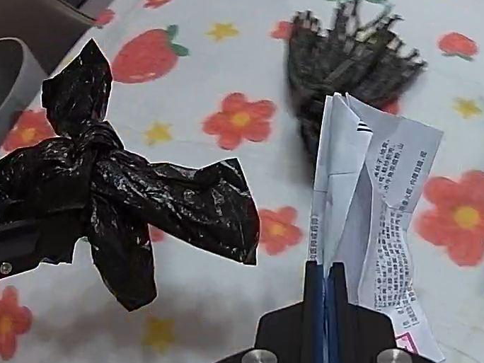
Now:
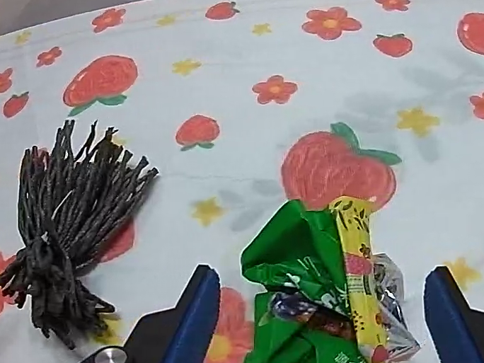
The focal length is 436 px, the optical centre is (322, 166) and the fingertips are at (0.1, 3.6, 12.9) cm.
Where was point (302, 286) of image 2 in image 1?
out of view
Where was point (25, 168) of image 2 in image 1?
[295, 29]
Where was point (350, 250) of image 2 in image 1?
out of view
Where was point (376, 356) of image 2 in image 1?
out of view
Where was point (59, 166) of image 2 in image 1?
[341, 33]
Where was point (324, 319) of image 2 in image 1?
out of view
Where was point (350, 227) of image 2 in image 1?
out of view
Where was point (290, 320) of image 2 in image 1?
out of view
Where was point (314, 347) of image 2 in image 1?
out of view
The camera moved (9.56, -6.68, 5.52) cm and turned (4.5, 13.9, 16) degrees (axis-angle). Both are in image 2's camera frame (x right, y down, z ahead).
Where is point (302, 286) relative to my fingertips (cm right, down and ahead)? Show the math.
In image 1: out of view, so can't triangulate
Depth ≈ 19.3 cm
Right of the camera ≈ -0.9 cm
Down from the camera ≈ 5.5 cm
Offset = (right, down, depth) - fingertips = (-0.9, 5.5, 19.3) - (0.1, 3.6, 12.9) = (-1.0, 1.9, 6.4) cm
Would the fingertips close on that exact spot? no
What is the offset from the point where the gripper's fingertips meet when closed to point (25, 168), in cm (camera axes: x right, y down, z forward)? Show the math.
In image 1: (295, 29)
Lens distortion: too large to triangulate
Depth ≈ 27.3 cm
Right of the camera ≈ -22.5 cm
Down from the camera ≈ 0.2 cm
Offset = (right, down, depth) - fingertips = (-22.5, 0.2, 27.3) - (0.1, 3.6, 12.9) = (-22.6, -3.4, 14.4) cm
Would the fingertips close on that exact spot? no
